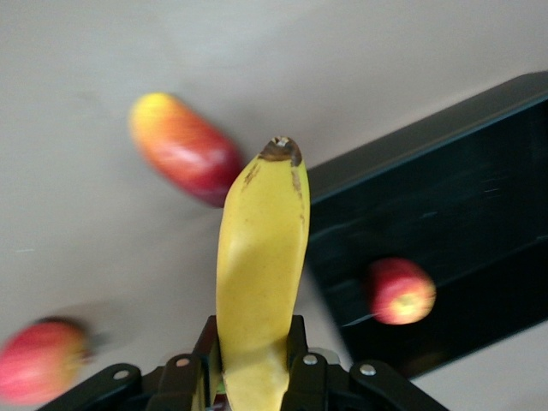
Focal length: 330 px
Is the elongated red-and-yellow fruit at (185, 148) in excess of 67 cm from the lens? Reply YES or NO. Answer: NO
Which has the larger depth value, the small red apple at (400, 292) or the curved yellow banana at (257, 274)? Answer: small red apple
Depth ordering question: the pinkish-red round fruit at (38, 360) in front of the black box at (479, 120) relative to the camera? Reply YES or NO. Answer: NO
